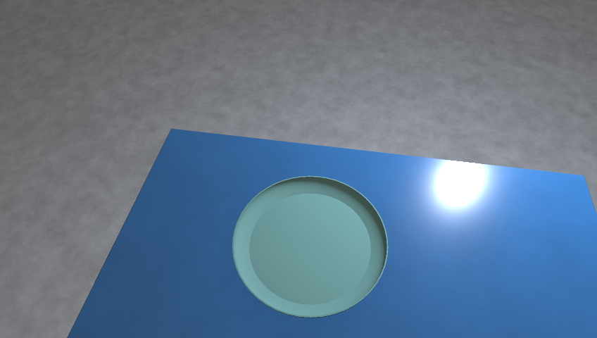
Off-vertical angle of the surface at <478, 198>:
90 degrees
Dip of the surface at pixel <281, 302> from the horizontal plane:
24 degrees
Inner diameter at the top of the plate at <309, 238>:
17 centimeters
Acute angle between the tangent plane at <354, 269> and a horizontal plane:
0 degrees
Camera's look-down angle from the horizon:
53 degrees
